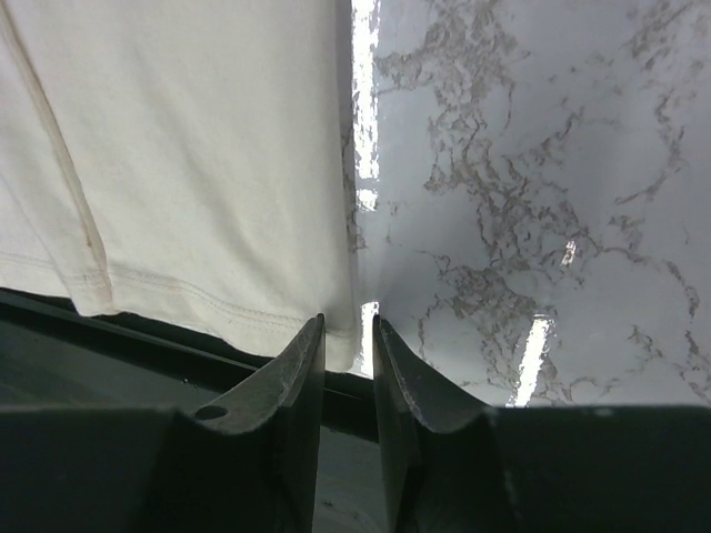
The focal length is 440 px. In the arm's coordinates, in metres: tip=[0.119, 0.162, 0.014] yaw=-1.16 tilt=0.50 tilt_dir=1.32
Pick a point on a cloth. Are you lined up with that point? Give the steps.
Cloth: at (171, 189)
Spot straight below the gripper: (348, 327)
Offset right in the picture ≈ -0.064 m
Offset up in the picture ≈ 0.041 m
Picture right, in the arm's axes = (cos(yaw), sin(yaw)) = (cos(-1.16), sin(-1.16)) = (0.399, -0.917)
Picture up, in the arm's axes = (-sin(yaw), cos(yaw)) = (0.917, 0.399)
Move = offset right × picture right + offset up × picture up = -0.064 × (0.399, -0.917) + 0.041 × (0.917, 0.399) = (0.012, 0.075) m
Goal = tip + move = (0.119, 0.162) + (0.012, 0.075) = (0.131, 0.237) m
Distance to move = √(0.012² + 0.075²) = 0.076 m
Lined up (within 0.02 m)? 0.076 ≥ 0.02, so no
